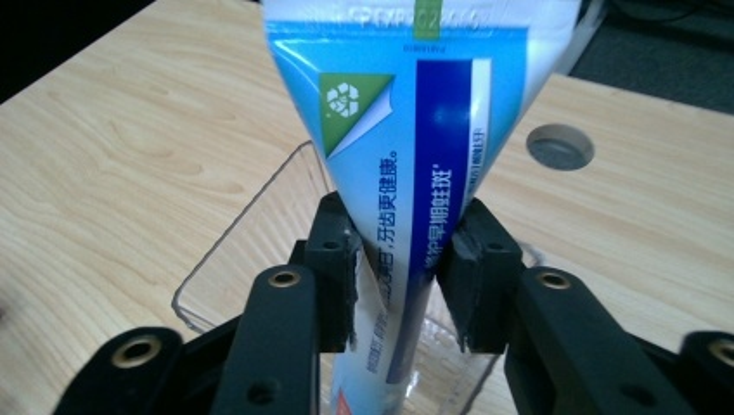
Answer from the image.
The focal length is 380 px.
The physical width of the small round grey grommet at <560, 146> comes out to 5 centimetres.
